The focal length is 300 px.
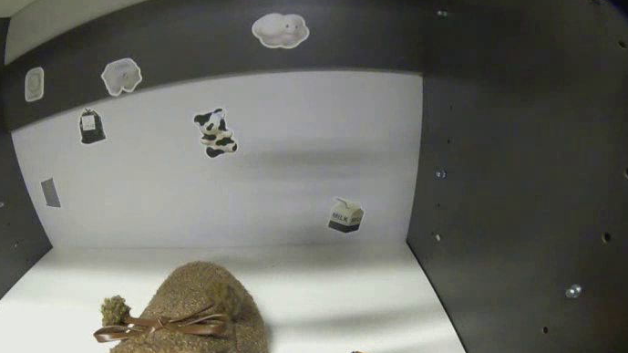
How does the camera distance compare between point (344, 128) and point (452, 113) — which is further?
point (344, 128)

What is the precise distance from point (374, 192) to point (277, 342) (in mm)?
201

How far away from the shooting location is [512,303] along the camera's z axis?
0.441 feet

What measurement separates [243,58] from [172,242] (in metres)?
0.26

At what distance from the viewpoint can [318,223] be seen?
1.064 feet

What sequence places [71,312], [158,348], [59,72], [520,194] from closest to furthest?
[158,348] → [520,194] → [71,312] → [59,72]

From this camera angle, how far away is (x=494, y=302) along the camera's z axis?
6.06 inches

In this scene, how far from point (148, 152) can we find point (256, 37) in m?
0.18

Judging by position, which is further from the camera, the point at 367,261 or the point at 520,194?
the point at 367,261

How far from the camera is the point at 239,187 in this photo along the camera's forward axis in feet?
0.99

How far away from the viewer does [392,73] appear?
269 millimetres

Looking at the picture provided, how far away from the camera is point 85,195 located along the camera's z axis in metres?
0.28

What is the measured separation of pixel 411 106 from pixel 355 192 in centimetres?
12.3

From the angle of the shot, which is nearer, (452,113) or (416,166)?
(452,113)

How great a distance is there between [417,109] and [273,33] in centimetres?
16.5

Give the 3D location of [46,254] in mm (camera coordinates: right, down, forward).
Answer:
(-404, 113, 283)

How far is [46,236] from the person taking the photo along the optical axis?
0.29 meters

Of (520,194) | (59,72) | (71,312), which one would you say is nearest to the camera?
(520,194)

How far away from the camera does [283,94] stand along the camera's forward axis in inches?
10.65

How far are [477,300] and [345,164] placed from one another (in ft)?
0.64

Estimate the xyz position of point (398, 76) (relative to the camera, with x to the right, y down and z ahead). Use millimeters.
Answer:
(87, -117, 270)

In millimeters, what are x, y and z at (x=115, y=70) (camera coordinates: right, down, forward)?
(-202, -142, 238)

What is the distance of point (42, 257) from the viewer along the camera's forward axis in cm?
27.2
